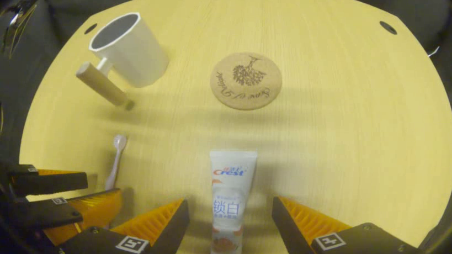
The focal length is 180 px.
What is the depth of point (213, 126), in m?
0.201
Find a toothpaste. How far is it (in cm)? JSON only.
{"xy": [233, 162], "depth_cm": 17.3}
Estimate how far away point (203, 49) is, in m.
0.247
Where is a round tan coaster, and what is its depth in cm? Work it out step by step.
Pixel: (245, 79)
Endpoints: (210, 81), (281, 81)
Size in the image = 281 - 210 = 71 px
True size ≈ 9.0 cm
Distance from the camera = focal length * true size / size in the image = 180 * 9.0 / 71 = 22.8 cm
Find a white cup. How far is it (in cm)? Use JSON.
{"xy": [125, 47], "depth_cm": 14.9}
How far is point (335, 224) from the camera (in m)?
0.084
